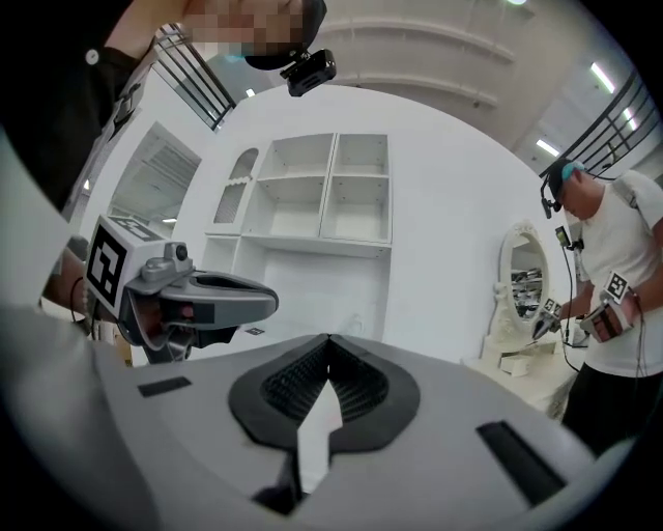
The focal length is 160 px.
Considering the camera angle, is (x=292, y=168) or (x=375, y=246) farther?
(x=292, y=168)

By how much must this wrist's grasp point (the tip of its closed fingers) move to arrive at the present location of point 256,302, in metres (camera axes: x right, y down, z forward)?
(-0.060, -0.017, 0.021)

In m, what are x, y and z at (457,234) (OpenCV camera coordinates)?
(0.744, -0.155, 0.781)

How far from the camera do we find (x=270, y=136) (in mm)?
1170

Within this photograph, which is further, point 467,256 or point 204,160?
point 204,160

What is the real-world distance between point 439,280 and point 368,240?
516mm

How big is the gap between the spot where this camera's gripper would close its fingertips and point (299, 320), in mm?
798

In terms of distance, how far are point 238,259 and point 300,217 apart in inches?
17.34

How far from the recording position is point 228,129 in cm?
143.1

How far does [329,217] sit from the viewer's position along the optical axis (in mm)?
725

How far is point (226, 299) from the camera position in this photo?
0.112 meters

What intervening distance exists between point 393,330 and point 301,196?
904mm

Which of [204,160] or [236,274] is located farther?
[204,160]

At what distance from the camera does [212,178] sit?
1.222 meters

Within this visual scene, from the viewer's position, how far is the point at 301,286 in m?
0.871

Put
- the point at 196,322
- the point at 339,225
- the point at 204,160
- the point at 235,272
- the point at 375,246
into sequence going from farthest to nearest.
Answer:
1. the point at 204,160
2. the point at 339,225
3. the point at 235,272
4. the point at 375,246
5. the point at 196,322

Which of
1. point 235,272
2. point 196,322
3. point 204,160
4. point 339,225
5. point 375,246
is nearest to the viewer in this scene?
point 196,322

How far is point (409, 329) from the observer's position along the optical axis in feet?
2.420

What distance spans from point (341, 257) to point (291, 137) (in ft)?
2.566

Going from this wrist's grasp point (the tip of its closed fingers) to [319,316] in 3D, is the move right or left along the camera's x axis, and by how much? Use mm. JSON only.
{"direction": "left", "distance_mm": 63}

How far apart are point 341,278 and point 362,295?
0.142 m

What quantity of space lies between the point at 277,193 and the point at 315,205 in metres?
0.245

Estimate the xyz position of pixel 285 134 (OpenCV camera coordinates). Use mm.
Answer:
(-420, -1130, 1139)

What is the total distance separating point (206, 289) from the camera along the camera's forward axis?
0.113 metres

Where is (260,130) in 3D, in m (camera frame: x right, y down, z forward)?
(-0.737, -1.340, 1.239)

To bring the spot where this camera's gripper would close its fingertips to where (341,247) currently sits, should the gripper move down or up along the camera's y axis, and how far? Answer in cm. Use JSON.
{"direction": "up", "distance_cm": 11.3}

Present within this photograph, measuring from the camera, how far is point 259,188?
781mm
